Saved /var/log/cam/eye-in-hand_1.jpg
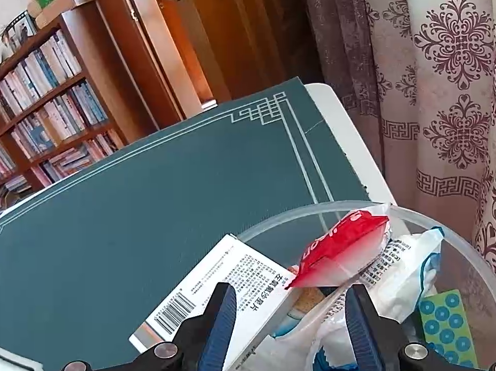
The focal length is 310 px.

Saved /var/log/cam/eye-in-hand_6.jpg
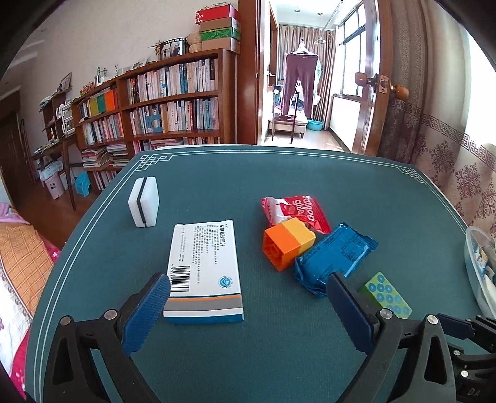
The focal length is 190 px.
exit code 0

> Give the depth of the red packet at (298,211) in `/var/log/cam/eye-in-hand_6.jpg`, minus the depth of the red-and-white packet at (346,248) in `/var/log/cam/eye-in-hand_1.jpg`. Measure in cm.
4.4 cm.
